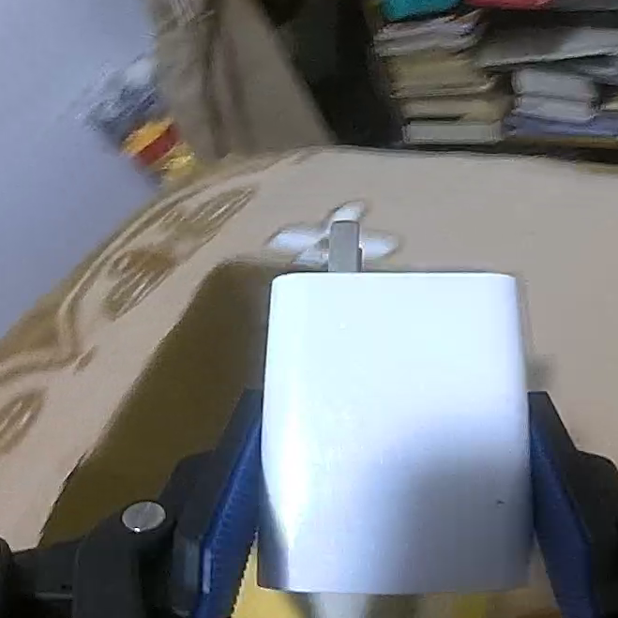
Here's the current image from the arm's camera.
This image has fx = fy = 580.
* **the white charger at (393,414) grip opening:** 4.7 centimetres.
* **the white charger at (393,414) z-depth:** 9.8 centimetres.
